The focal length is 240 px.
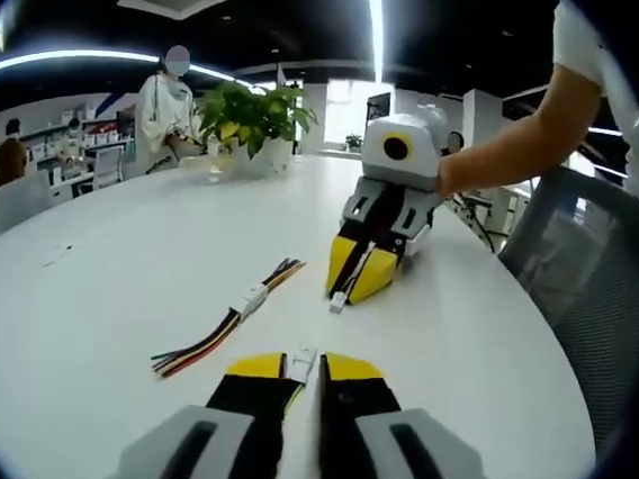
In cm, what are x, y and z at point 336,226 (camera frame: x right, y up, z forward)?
(2.4, 1.8, 33.0)

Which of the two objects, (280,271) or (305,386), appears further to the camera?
(280,271)

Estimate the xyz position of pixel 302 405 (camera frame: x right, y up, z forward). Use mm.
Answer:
(-7, -80, 95)

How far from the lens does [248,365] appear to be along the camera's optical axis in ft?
0.278

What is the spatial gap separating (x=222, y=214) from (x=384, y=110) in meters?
2.830

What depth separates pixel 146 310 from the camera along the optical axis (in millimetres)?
138

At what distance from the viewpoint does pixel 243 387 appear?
0.068 m

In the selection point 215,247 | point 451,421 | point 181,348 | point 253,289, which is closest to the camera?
point 451,421

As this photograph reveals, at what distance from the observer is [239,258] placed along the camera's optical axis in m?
0.227

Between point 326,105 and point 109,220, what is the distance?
5677mm

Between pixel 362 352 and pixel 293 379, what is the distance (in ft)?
0.152

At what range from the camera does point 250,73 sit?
4.493 meters

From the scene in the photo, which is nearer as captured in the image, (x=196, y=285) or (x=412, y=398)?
(x=412, y=398)

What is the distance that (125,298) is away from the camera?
143 mm

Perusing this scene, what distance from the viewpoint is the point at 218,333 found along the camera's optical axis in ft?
0.427

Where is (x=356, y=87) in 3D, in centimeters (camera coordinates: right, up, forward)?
(90.5, 357.0, 470.0)

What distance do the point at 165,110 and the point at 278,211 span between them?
1248mm

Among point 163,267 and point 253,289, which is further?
point 163,267

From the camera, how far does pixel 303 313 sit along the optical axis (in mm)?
161

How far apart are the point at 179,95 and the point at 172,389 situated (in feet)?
5.283

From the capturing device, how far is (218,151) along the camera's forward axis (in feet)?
2.313

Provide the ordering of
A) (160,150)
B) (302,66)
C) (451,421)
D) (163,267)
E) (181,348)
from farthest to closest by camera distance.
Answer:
(302,66) > (160,150) > (163,267) > (181,348) > (451,421)

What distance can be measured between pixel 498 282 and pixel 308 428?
24.7 cm
